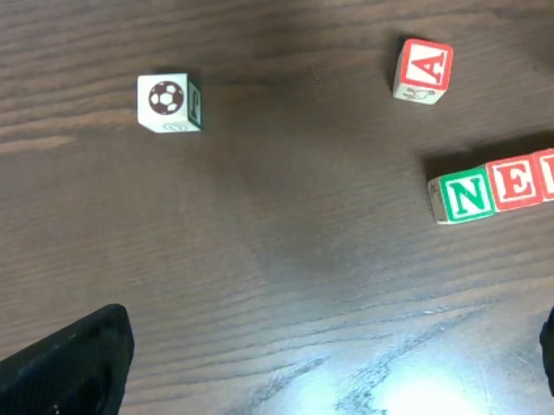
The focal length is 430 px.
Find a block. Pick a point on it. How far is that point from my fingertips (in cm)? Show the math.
Where the fingertips would meet: pixel (328, 330), depth ≈ 9.5 cm
Block: pixel (424, 63), depth ≈ 26.0 cm
Ahead = object depth - fingertip depth = 26.0 - 9.5 = 16.5 cm
Right of the fingertips ≈ 5.7 cm
Down from the fingertips ≈ -10.5 cm
Straight-line distance = sqrt(ahead^2 + right^2 + down^2) = sqrt(16.5^2 + 5.7^2 + (-10.5)^2) = 20.4 cm
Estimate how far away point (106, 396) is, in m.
0.089
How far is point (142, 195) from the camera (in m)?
0.278
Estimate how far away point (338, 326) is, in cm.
27.1
